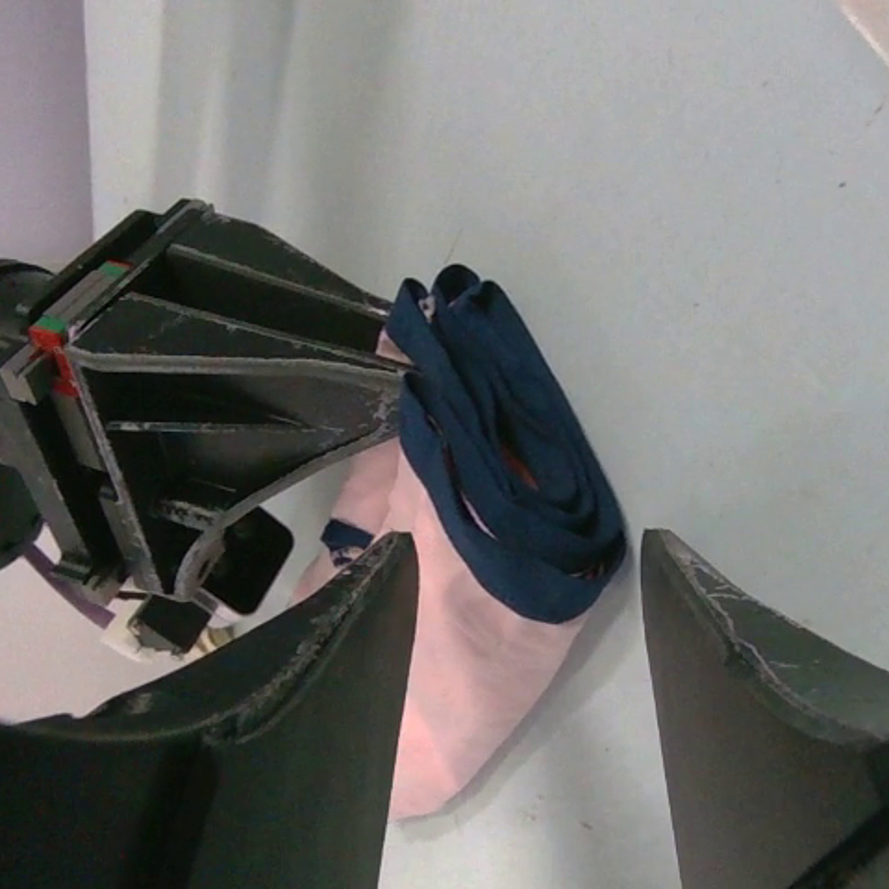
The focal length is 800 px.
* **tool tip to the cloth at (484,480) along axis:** 0.7 inches
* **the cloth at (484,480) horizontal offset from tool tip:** left: 0.4 inches
